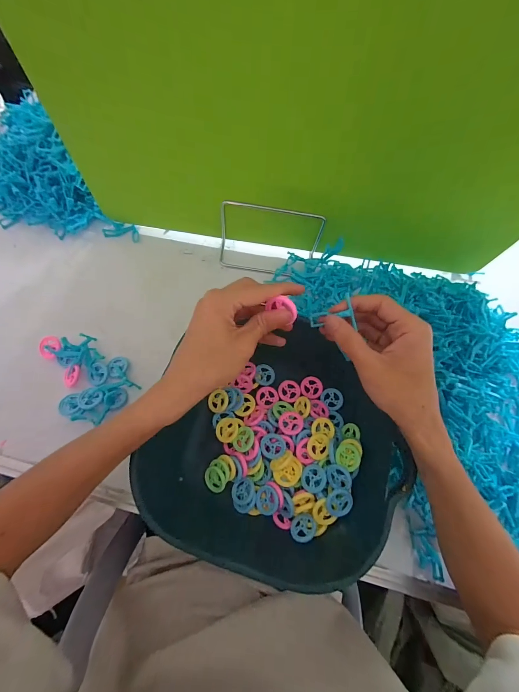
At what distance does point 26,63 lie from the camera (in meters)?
0.29

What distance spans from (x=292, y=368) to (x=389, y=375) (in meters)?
0.18

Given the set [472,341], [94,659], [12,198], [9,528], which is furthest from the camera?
[12,198]

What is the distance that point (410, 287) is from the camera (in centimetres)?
44.2

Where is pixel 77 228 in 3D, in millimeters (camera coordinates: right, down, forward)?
(-285, -184, 462)

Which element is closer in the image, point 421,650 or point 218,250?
point 218,250

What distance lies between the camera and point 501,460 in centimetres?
38.1

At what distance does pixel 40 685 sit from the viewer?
20.9 cm

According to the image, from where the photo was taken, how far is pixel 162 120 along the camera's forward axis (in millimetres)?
410

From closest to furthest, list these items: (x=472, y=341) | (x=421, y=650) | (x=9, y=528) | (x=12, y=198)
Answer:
1. (x=9, y=528)
2. (x=472, y=341)
3. (x=12, y=198)
4. (x=421, y=650)

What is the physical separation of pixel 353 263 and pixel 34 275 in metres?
0.48

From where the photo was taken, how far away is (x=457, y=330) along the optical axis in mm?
408

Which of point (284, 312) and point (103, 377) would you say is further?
point (103, 377)

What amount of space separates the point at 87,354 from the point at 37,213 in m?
0.25

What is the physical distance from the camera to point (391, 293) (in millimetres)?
440

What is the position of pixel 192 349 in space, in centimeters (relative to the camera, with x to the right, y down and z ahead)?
(-5.2, 0.3, 23.1)

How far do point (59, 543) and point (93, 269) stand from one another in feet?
1.18

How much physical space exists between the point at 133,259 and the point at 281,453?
35.6 centimetres

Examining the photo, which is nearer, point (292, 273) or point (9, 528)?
point (9, 528)

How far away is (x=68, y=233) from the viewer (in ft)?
1.51

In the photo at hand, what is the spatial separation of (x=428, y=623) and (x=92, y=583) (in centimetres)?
58.2

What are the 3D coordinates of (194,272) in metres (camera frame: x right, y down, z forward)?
(-0.101, -0.114, 0.455)

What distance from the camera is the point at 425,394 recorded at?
23.2 centimetres
